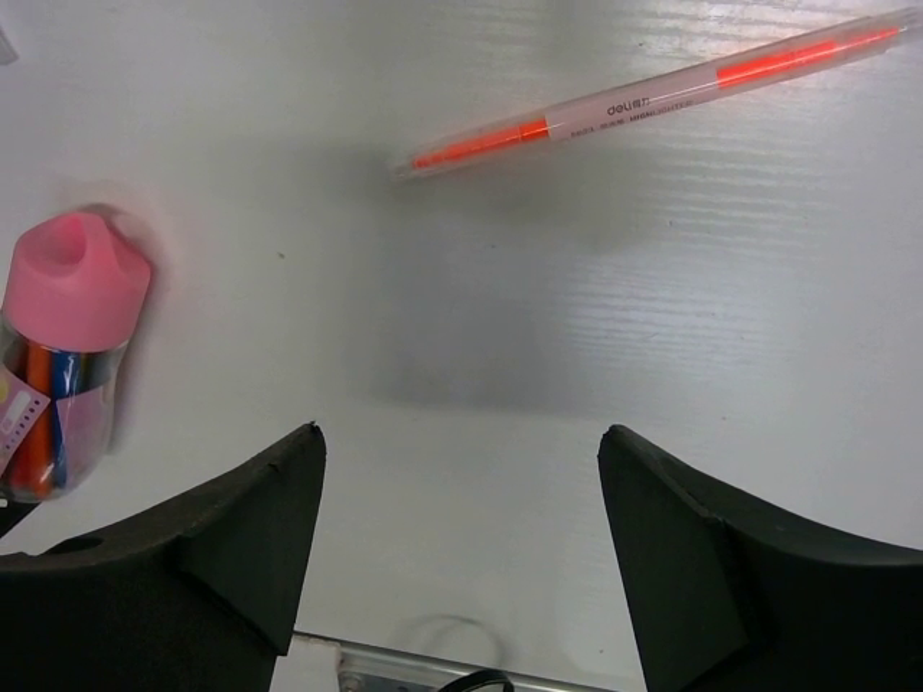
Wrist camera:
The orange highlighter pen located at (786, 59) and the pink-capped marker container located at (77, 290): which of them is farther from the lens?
pink-capped marker container
